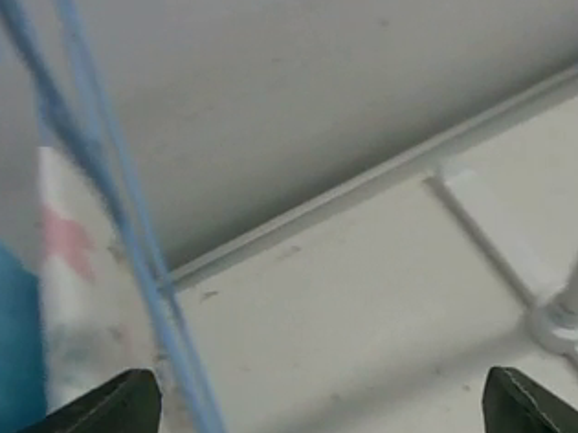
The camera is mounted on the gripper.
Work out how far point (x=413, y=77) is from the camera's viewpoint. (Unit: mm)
683mm.
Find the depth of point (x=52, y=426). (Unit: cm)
10.6cm.
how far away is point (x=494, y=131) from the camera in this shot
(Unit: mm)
729mm.
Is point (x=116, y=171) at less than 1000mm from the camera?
Yes.
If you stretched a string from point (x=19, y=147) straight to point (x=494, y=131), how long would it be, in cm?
45.5cm.
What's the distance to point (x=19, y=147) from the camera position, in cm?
53.7cm.
